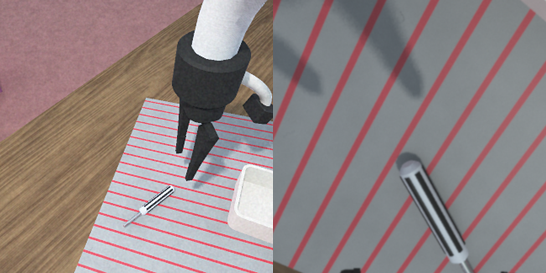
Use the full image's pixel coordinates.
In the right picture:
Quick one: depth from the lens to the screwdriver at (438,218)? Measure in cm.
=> 21.3 cm.
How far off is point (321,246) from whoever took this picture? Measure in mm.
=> 245 mm.
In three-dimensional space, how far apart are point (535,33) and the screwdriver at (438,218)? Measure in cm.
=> 11.7 cm.
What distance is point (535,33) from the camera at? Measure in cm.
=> 18.3 cm.
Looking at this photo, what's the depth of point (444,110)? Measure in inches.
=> 8.0 in.
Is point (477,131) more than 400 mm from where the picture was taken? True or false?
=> False.
